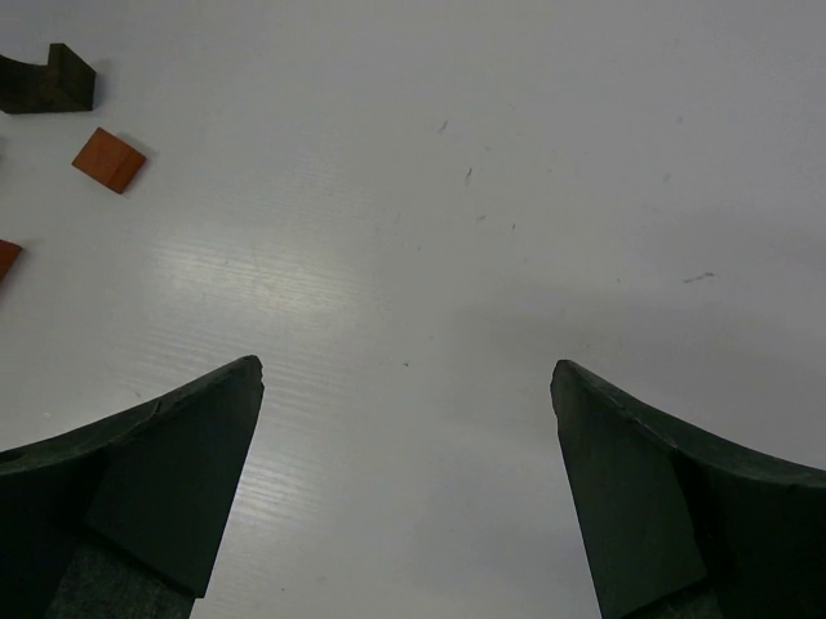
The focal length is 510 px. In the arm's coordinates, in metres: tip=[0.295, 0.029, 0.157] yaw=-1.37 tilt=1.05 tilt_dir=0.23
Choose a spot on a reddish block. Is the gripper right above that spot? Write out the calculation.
Reddish block: pixel (5, 258)
Spot straight below the gripper: (432, 382)
Offset right in the picture ≈ -0.266 m
Offset up in the picture ≈ 0.077 m
Picture right, in the arm's axes = (cos(yaw), sin(yaw)) = (cos(-1.37), sin(-1.37)) = (0.199, -0.980)
Picture up, in the arm's axes = (-sin(yaw), cos(yaw)) = (0.980, 0.199)
Move = offset right × picture right + offset up × picture up = -0.266 × (0.199, -0.980) + 0.077 × (0.980, 0.199) = (0.023, 0.276) m
Goal = tip + move = (0.295, 0.029) + (0.023, 0.276) = (0.318, 0.305) m
Distance to move = √(0.023² + 0.276²) = 0.277 m
Lined up (within 0.02 m)? 0.277 ≥ 0.02, so no
